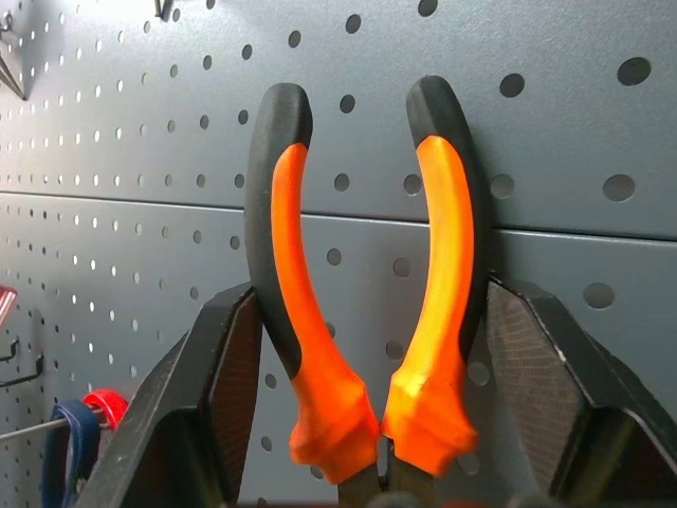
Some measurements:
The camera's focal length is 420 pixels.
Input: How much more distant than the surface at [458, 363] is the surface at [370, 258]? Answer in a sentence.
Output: The extra depth of the surface at [370, 258] over the surface at [458, 363] is 0.042 metres.
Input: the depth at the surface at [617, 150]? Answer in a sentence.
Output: In this image, the depth of the surface at [617, 150] is roughly 0.091 metres.
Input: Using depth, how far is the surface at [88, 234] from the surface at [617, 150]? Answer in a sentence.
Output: The estimated distance from the surface at [617, 150] to the surface at [88, 234] is 0.255 metres.
